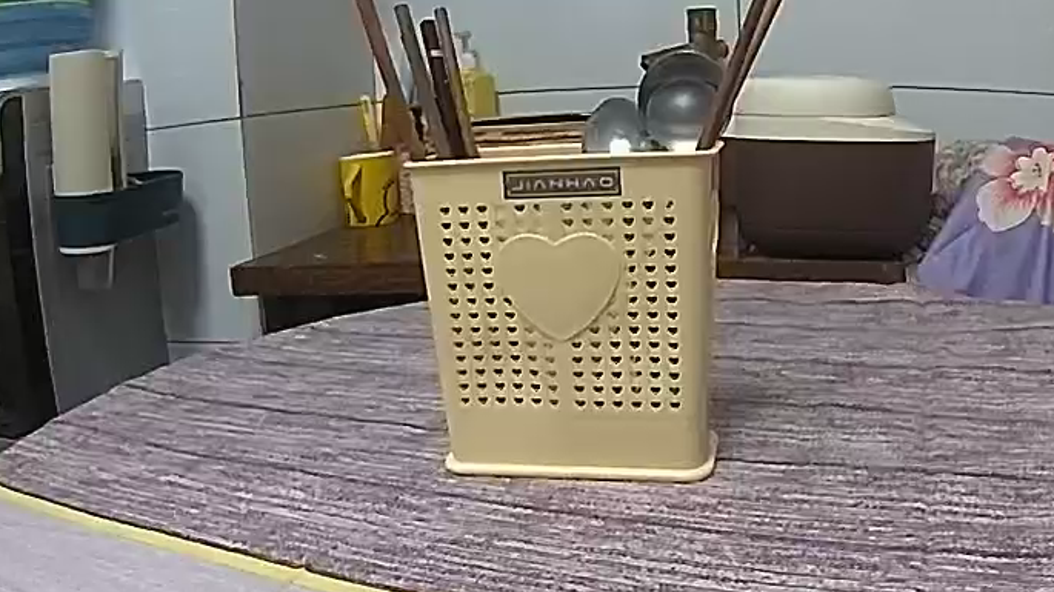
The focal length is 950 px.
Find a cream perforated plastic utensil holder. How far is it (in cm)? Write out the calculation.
Pixel: (567, 271)
Endpoints: (431, 319), (713, 315)
Size in pixels = sqrt((713 - 431)^2 + (319 - 315)^2) = 282 px
Real size: about 13.3 cm
Distance from the camera = focal length * real size / size in pixels = 950 * 13.3 / 282 = 44.8 cm
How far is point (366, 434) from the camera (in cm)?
52.5
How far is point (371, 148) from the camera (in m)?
1.452
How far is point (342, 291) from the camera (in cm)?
108.4
